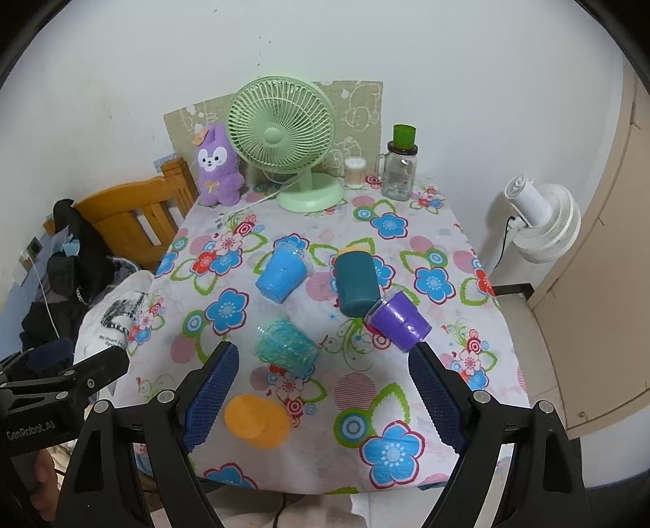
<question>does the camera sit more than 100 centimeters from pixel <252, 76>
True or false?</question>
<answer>False</answer>
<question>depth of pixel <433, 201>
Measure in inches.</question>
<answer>Maybe 22.8 inches.</answer>
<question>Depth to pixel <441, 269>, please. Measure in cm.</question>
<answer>Depth: 43.8 centimeters.</answer>
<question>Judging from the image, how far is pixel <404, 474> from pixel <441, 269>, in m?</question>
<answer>~0.358 meters</answer>
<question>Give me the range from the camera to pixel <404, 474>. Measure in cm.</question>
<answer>It's about 23.2 centimeters away.</answer>
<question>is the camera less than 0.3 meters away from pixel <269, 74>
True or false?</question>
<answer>False</answer>
